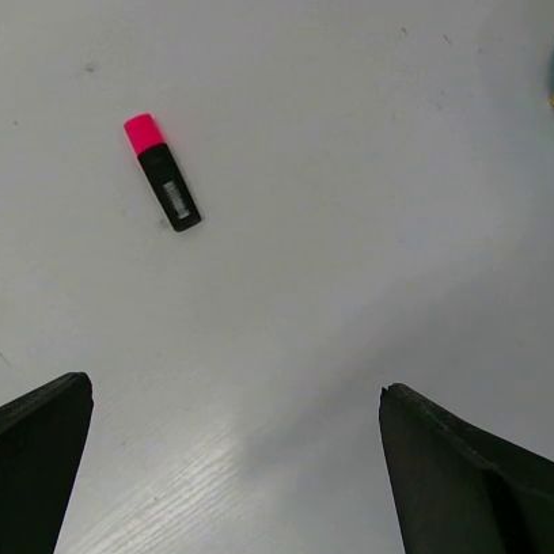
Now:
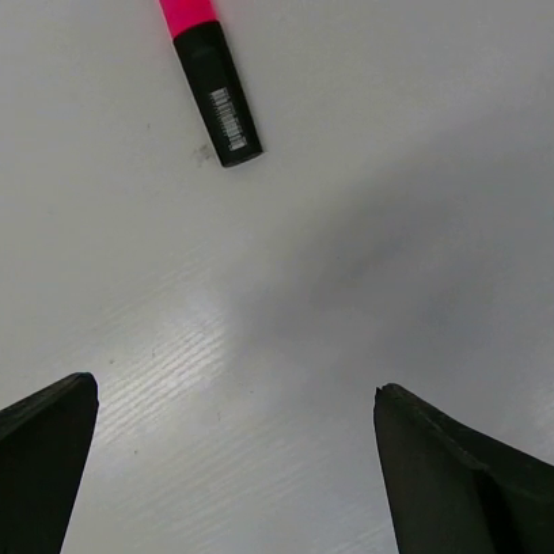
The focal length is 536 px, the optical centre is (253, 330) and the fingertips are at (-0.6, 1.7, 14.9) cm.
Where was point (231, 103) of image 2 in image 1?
[177, 190]
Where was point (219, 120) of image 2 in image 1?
[170, 200]
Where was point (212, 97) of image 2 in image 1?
[164, 187]
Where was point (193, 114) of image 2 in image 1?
[153, 201]
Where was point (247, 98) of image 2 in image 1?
[189, 188]
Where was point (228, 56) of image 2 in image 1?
[174, 162]
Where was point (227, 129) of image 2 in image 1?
[175, 205]
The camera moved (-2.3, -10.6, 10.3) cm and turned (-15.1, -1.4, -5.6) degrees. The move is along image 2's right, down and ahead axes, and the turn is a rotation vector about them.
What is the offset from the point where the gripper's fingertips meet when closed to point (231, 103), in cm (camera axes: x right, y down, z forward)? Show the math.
Same point in image 1: (177, 190)
Lens distortion: small
Without the rotation = (177, 190) rotated by (15.1, 1.4, 5.6) degrees = (205, 17)
Parallax in y = 17 - 103 = -86 px
Pixels from centre = 17 - 330 = -313 px
Depth = (focal length * move down - pixels from centre * move ahead) / parallax = (536 * (-10.6) - (-313) * 10.3) / (-86) = (-5681.6 - (-3223.9)) / (-86) = -2457.7 / (-86) = 28.6 cm
Right of the camera = (x - centre x) * depth / focal length = (231 - 253) * 28.6 / 536 = -1.2 cm
Down from the camera = (y - centre y) * depth / focal length = (103 - 330) * 28.6 / 536 = -12.1 cm
Offset = (right, down, depth) - fingertips = (-1.2, -12.1, 28.6) - (-0.6, 1.7, 14.9) = (-0.6, -13.8, 13.7) cm
Between the fingers? no
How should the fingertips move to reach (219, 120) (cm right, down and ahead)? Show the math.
Same point in image 1: (170, 200)
Lens distortion: small
Without the rotation = (170, 200) rotated by (15.1, 1.4, 5.6) degrees = (197, 29)
Parallax in y = 29 - 120 = -91 px
Pixels from centre = 29 - 330 = -301 px
Depth = (focal length * move down - pixels from centre * move ahead) / parallax = (536 * (-10.6) - (-301) * 10.3) / (-91) = (-5681.6 - (-3100.3)) / (-91) = -2581.3 / (-91) = 28.4 cm
Right of the camera = (x - centre x) * depth / focal length = (219 - 253) * 28.4 / 536 = -1.8 cm
Down from the camera = (y - centre y) * depth / focal length = (120 - 330) * 28.4 / 536 = -11.1 cm
Offset = (right, down, depth) - fingertips = (-1.8, -11.1, 28.4) - (-0.6, 1.7, 14.9) = (-1.2, -12.8, 13.5) cm
Between the fingers? no
